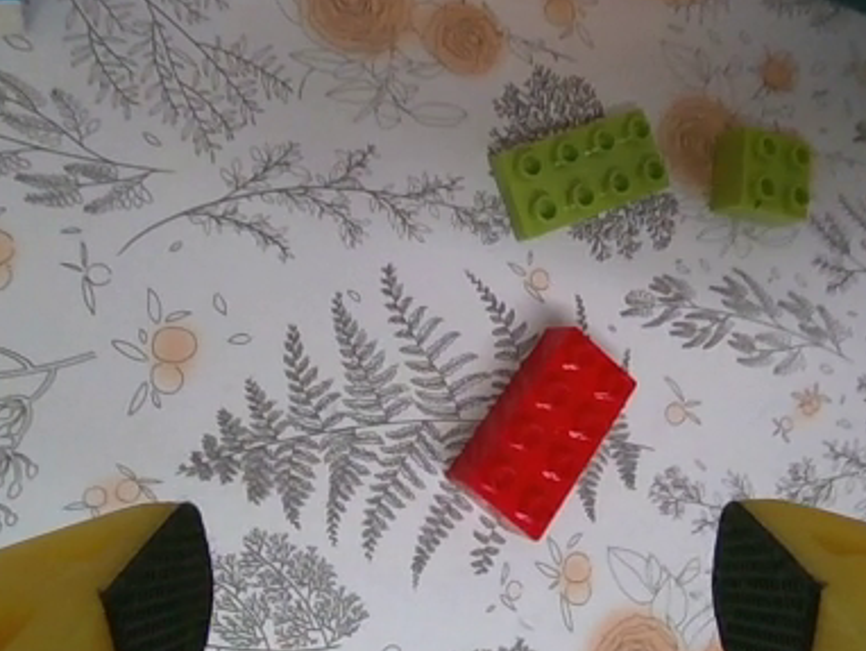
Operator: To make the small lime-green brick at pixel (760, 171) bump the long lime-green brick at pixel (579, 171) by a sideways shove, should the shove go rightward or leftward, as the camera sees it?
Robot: Leftward.
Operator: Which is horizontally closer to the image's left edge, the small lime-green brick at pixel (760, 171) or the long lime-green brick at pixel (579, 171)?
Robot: The long lime-green brick.
